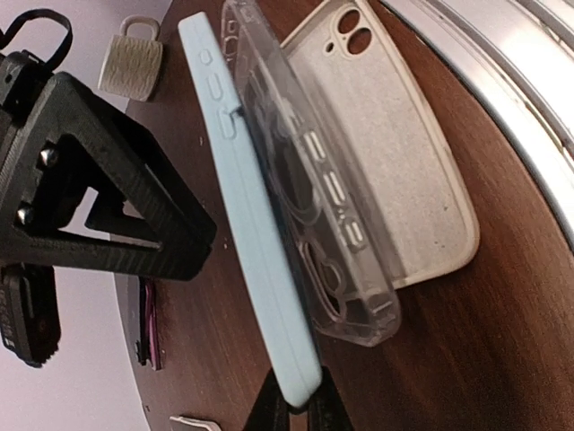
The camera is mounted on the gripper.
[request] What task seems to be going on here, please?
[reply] Handling phone cases
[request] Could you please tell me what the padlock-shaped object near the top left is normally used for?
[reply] It is normally used to lock something shut, such as a locker or a gate.
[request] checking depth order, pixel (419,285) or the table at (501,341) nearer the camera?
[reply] The table at (501,341).
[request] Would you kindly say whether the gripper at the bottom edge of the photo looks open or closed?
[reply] Closed on the light blue case
